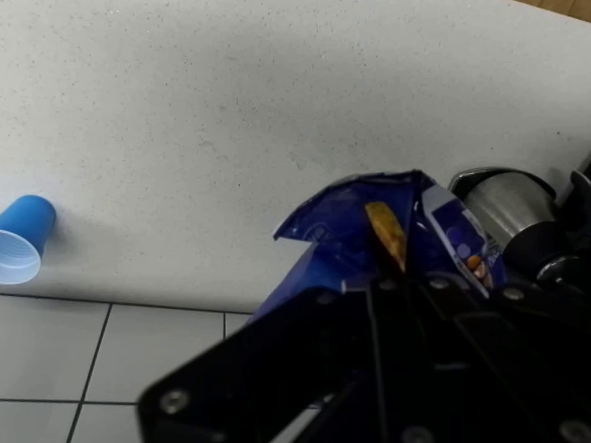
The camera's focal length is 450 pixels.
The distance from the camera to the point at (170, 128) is 0.652 metres.
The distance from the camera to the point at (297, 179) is 0.709 metres.
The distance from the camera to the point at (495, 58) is 0.643 metres.
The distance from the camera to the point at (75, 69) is 0.596 metres.
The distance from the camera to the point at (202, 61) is 0.608 metres.
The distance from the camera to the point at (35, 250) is 0.587 metres.
